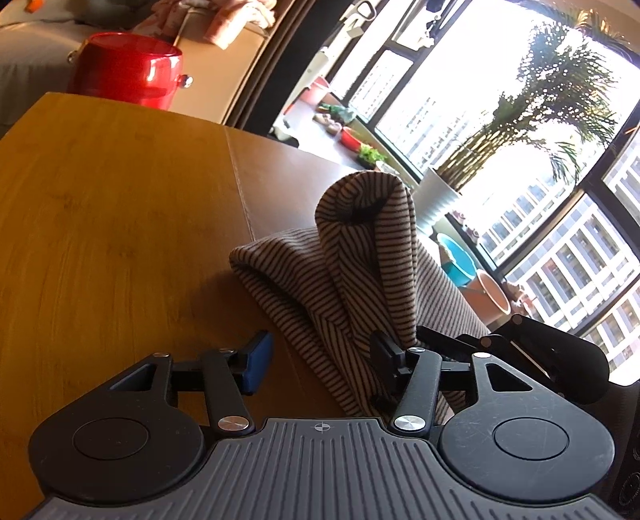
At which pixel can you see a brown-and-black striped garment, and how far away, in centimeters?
(360, 272), 17.8 centimeters

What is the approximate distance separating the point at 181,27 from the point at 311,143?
1730 millimetres

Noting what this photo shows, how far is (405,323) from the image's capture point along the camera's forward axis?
6.45 inches

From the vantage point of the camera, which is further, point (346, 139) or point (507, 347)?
point (346, 139)

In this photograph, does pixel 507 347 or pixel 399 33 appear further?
pixel 399 33

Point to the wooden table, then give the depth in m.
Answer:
[100,240], 0.161 m

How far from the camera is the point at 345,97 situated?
11.045 feet

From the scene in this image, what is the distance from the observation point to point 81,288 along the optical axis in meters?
0.134

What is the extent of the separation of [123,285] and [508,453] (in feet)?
0.638

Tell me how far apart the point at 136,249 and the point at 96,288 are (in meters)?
0.044

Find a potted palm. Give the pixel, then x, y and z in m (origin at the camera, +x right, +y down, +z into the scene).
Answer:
(500, 132), at (1.189, -0.868, 1.581)

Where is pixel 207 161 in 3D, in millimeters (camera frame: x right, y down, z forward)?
(-120, -110, 291)

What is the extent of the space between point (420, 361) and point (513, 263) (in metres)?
2.071

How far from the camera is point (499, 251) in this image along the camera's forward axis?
1.866m

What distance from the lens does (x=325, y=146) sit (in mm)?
2360

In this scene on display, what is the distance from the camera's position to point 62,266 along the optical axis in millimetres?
132

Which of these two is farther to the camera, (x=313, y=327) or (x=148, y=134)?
(x=148, y=134)

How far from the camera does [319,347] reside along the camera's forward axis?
0.189 meters

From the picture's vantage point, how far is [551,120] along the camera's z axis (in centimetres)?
131.4

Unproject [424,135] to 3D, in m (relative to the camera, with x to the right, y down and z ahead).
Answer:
(0.965, -1.192, 2.484)

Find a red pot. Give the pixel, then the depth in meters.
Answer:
[128, 68], 0.365 meters
